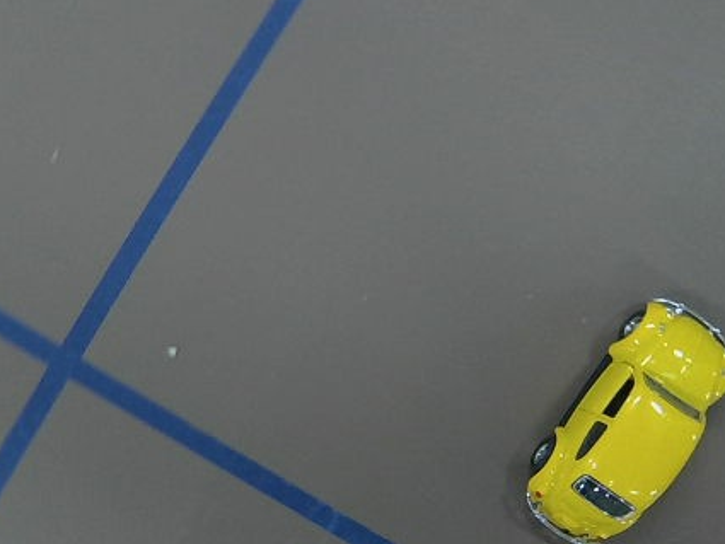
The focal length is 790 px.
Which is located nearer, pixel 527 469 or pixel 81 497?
pixel 81 497

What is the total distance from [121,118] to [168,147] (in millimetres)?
23

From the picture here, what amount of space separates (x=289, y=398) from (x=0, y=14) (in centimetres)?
20.8

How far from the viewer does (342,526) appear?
1.152ft

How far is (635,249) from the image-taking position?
373 millimetres

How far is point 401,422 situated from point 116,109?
0.612 ft

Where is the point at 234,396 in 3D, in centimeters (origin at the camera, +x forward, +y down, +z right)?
(34.6, 5.5, -5.7)

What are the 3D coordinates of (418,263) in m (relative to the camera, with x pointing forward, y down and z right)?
(0.359, -0.004, 0.025)

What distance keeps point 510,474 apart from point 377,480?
0.200ft

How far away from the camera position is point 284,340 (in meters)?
0.35

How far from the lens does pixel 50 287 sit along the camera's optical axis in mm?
335

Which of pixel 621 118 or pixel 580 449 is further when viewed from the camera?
pixel 621 118

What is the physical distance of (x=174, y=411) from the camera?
1.123 feet

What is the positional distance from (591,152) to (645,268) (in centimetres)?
5.9

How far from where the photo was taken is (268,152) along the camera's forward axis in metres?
0.35

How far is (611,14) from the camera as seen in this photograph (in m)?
0.37

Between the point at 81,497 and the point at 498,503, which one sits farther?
the point at 498,503

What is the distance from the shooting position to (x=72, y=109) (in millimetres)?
339

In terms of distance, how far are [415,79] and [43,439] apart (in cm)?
22.8

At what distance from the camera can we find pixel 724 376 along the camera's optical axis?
1.169 ft

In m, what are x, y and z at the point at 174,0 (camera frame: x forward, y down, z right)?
(0.346, -0.118, -0.082)
